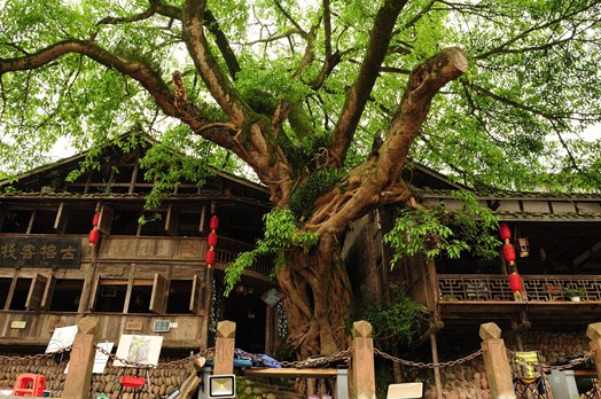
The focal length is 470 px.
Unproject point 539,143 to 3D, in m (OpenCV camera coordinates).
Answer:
(6.77, -1.58, 13.43)

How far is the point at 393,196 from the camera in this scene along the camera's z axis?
1076 centimetres

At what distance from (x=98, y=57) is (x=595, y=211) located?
48.0ft

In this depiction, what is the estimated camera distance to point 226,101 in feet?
39.0

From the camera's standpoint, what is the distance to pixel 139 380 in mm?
12590

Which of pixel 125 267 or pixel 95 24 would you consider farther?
pixel 125 267

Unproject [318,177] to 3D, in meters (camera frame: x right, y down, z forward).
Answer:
(0.44, -0.56, 11.68)

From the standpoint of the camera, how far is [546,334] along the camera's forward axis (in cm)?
1409

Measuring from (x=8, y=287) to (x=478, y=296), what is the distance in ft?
56.4

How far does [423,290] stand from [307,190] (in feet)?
14.3

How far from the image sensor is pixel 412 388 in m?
7.54

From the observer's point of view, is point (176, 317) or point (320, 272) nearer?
point (320, 272)

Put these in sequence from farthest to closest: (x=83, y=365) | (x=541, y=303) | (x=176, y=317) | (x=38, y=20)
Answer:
(x=176, y=317) > (x=541, y=303) > (x=38, y=20) > (x=83, y=365)

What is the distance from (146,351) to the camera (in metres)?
14.0

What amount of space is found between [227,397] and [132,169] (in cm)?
1323

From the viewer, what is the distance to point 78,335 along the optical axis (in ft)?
23.2

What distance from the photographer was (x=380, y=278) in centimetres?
1539

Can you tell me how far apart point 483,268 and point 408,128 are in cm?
837

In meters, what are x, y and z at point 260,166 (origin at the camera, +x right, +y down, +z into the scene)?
(-1.04, -0.86, 12.32)

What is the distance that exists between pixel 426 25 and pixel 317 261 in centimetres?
790

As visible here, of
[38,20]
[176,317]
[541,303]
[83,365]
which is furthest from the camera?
[176,317]

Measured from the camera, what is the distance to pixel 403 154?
387 inches

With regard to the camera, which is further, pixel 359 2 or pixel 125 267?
pixel 125 267
